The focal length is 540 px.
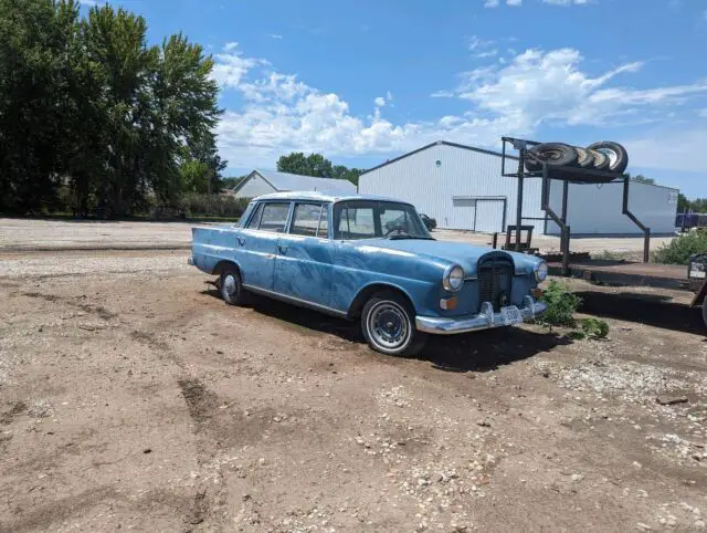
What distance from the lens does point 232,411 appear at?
409 centimetres

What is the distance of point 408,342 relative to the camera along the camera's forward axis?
212 inches

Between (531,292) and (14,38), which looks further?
(14,38)

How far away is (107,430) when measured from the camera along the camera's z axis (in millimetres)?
3697

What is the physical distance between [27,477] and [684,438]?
4.34m

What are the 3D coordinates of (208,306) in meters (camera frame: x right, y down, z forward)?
(-2.08, 0.58, 7.68)

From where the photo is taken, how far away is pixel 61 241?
1603cm

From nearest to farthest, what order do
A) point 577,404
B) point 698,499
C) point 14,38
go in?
point 698,499
point 577,404
point 14,38

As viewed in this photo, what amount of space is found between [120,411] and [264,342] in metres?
2.16

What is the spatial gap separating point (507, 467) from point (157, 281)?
7.63 metres

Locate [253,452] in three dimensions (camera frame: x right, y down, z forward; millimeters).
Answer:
(-645, 1202, 3461)

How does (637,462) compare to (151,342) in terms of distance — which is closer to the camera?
(637,462)

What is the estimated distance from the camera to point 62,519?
270 centimetres

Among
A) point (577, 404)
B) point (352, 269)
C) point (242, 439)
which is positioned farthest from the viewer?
point (352, 269)

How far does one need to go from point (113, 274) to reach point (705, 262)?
31.0ft

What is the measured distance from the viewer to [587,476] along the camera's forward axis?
10.8ft

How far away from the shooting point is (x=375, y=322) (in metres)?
5.71

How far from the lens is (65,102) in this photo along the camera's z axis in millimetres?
32906

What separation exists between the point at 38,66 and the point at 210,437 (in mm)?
34161

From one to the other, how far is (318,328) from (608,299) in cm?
488

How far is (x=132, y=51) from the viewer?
34688 mm

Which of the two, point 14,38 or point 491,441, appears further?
point 14,38

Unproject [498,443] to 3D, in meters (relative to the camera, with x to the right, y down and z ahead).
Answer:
(1.00, 1.23, 3.71)
